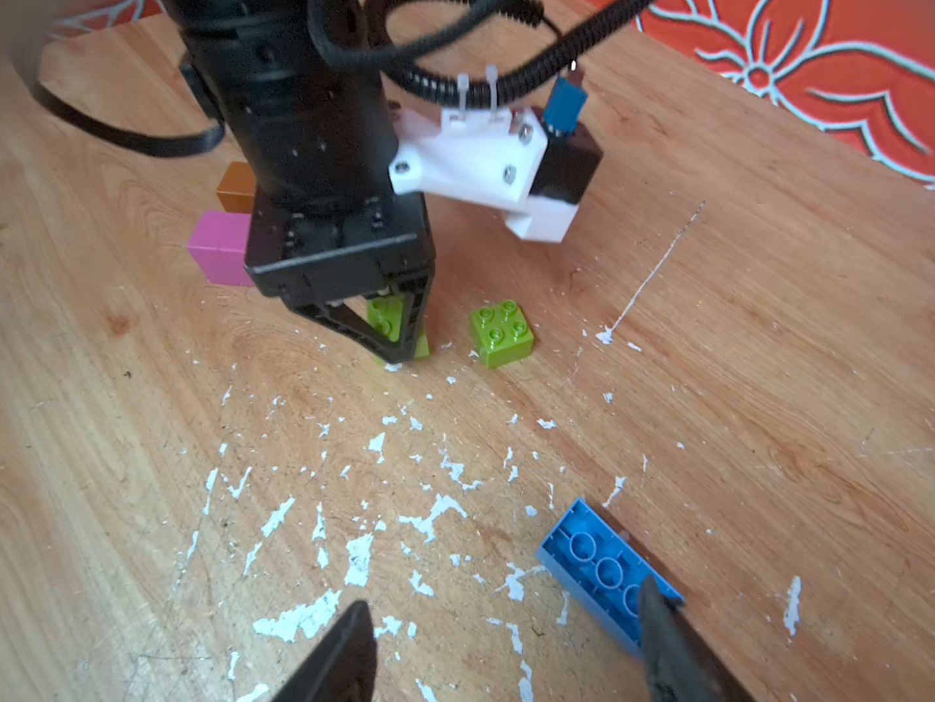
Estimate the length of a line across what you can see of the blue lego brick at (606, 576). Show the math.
True size ≈ 3.5 cm
Opposite edges: (581, 603), (633, 550)
Size in pixels = √((633 - 581)² + (603 - 550)²) = 74 px
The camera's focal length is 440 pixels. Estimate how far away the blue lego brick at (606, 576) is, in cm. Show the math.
Distance from the camera = focal length × true size / size in pixels = 440 × 3.5 / 74 = 20.8 cm
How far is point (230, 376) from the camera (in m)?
0.24
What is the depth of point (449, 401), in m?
0.25
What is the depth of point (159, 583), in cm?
19.6
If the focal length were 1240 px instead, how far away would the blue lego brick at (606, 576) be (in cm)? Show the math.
Distance from the camera = focal length × true size / size in pixels = 1240 × 3.5 / 74 = 58.6 cm
